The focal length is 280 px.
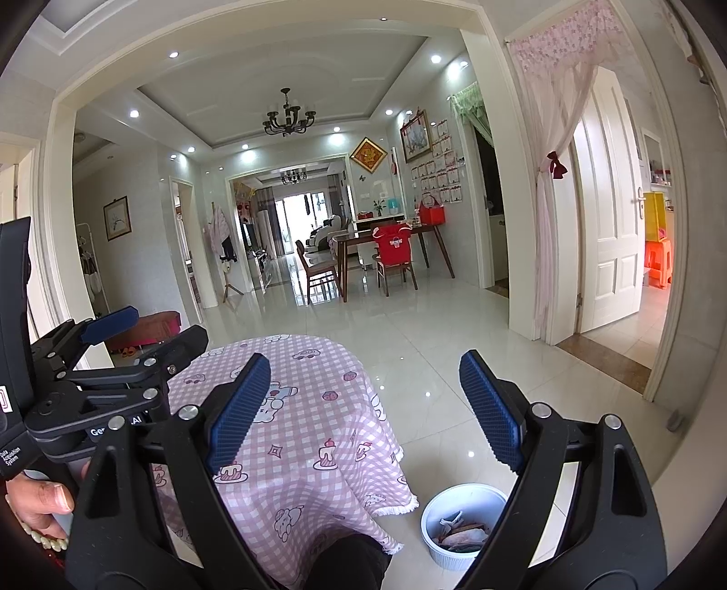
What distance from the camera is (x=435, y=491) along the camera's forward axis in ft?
2.652

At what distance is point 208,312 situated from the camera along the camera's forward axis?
3848 millimetres

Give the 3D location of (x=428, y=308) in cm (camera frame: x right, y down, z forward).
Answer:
(58.6, 28.1, 263.7)

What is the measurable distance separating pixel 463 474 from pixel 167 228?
3644 millimetres

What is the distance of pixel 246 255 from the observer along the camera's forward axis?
464.3 centimetres

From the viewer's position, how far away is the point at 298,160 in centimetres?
439.9

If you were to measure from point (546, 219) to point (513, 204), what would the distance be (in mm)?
293

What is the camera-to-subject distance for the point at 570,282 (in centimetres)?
145.7

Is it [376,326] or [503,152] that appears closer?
[503,152]

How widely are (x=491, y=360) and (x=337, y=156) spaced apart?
4.152 metres

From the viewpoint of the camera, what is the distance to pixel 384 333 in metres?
2.282

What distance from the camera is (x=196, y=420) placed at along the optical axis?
0.068 m

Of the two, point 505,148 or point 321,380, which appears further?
point 505,148

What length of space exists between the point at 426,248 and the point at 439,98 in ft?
6.985

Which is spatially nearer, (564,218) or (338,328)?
(564,218)

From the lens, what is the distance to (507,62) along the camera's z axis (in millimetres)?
1203

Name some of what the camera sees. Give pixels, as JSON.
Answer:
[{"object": "trash", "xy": [459, 530]}]

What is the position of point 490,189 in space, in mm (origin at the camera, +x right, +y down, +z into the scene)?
(1309, -958, 2668)
